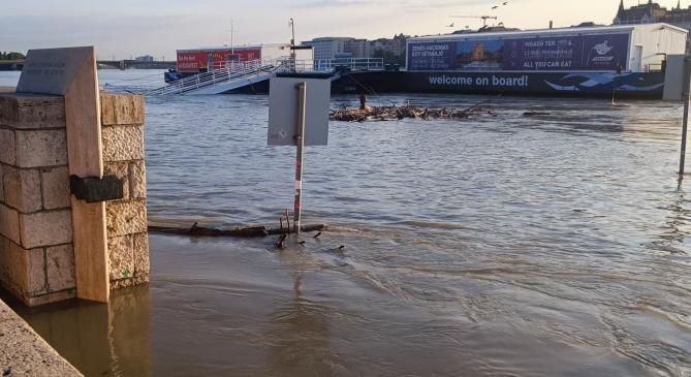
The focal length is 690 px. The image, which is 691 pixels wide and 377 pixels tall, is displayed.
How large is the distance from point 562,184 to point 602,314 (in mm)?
7320

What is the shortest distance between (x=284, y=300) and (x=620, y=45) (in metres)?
50.4

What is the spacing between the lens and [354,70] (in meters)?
60.7

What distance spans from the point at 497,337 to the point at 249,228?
3.83 m

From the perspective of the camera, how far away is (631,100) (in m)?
46.9

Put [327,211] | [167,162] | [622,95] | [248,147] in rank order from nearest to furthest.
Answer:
[327,211]
[167,162]
[248,147]
[622,95]

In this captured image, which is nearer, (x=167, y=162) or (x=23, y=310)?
(x=23, y=310)

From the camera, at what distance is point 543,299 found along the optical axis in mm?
5922

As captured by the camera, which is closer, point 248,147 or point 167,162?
point 167,162

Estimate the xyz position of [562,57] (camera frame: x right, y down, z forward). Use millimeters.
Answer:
(16955, -10254, 53969)

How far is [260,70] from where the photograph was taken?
5847cm

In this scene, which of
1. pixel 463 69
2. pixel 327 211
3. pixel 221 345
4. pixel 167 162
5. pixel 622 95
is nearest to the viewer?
pixel 221 345

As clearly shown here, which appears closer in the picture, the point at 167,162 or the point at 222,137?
the point at 167,162

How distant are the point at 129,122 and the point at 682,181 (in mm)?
10776

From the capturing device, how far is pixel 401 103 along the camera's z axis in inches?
1778

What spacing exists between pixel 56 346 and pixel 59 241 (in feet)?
2.85

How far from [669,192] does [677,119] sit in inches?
832

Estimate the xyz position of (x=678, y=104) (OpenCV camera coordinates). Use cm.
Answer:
(2037, -512, 4228)

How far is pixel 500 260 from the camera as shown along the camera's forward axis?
7184mm

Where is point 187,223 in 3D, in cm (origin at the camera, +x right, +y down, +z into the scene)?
(-203, 45, 888)

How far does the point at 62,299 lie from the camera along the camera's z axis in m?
5.16

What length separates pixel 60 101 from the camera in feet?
16.0

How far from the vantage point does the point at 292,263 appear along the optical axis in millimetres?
6883
